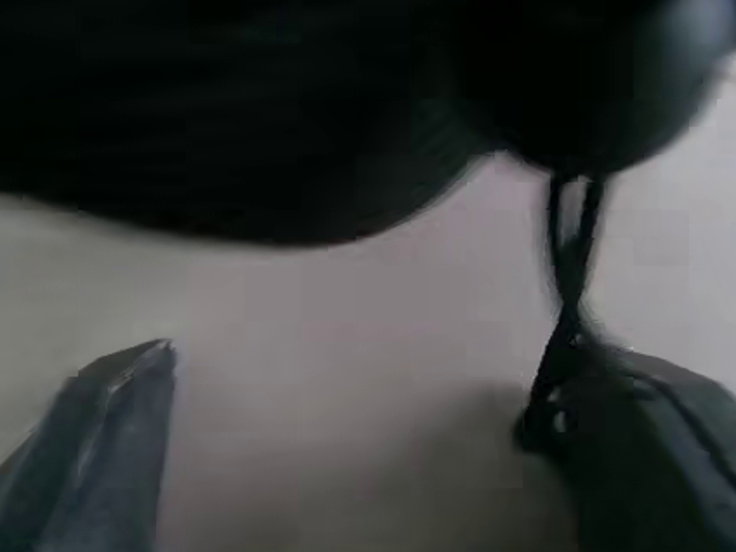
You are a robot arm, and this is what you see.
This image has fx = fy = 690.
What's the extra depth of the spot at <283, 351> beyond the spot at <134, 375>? The spot at <283, 351> sits 2.4cm further back.
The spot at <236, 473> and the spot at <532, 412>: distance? Looks like 4.5cm.
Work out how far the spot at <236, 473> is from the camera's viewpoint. That's 9.1cm.
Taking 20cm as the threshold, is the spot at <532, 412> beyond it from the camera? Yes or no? no
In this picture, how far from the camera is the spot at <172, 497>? Approximately 8.8cm.
